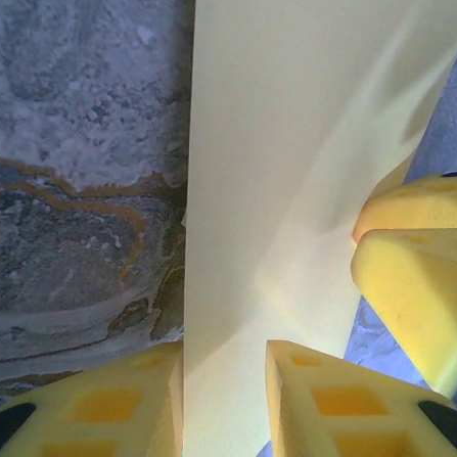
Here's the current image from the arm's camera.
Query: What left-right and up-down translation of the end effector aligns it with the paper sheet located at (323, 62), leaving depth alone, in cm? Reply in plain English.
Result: Translate 2.1 cm to the right and 6.3 cm up.
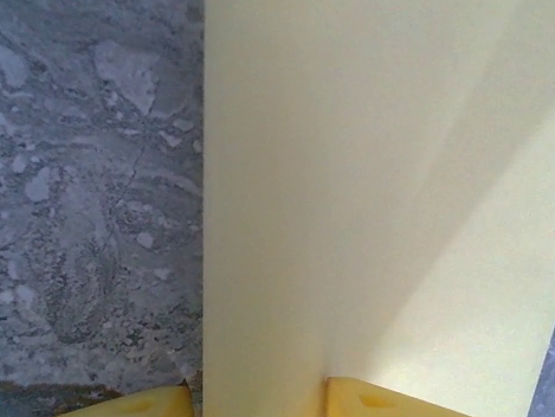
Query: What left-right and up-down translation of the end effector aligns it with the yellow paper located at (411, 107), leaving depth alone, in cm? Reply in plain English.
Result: Translate 2.7 cm to the right and 5.6 cm up.
